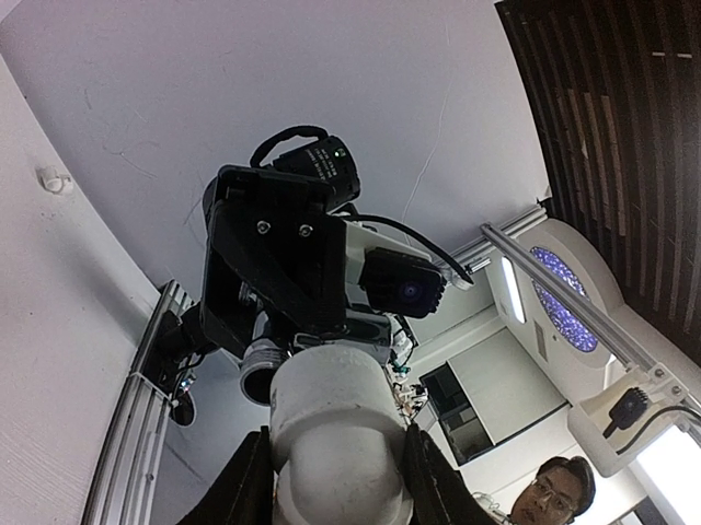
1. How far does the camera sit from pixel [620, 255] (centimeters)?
Somewhere near 212.1 centimeters.
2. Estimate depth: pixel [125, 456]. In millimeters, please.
Roughly 423 millimeters.
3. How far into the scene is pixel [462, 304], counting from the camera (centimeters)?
Around 564.2 centimeters.
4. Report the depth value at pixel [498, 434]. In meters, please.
About 4.349 meters from the camera.
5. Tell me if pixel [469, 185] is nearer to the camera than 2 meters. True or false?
true
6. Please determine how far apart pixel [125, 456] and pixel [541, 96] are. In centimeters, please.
Looks like 278.7 centimeters.
